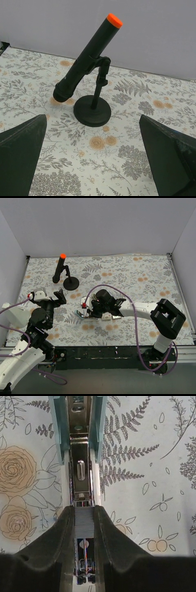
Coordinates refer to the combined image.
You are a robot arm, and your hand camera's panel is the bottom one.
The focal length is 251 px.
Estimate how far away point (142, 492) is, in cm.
20.2
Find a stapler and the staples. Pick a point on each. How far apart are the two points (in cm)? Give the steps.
Stapler: pixel (82, 413), depth ≈ 13.8 cm
Staples: pixel (84, 522), depth ≈ 15.3 cm
Gap in the image plane ≈ 6.3 cm
Depth gap = 15.3 - 13.8 = 1.5 cm
Total distance = √(gap in the image plane² + depth gap²) = √(6.3² + 1.5²) = 6.5 cm
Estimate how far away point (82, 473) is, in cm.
16.3
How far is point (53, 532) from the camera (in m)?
0.10
